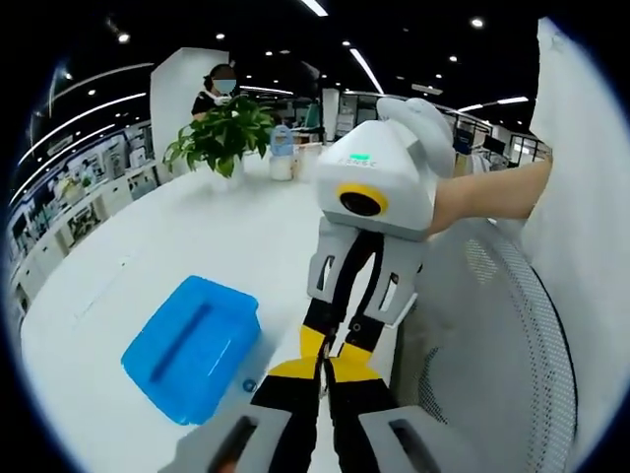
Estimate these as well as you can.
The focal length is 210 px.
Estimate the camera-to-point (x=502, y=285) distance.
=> approx. 168 millimeters
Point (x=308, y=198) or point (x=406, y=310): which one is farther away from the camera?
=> point (x=308, y=198)
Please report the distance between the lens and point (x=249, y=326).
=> approx. 218 millimeters
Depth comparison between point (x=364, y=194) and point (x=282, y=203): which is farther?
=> point (x=282, y=203)
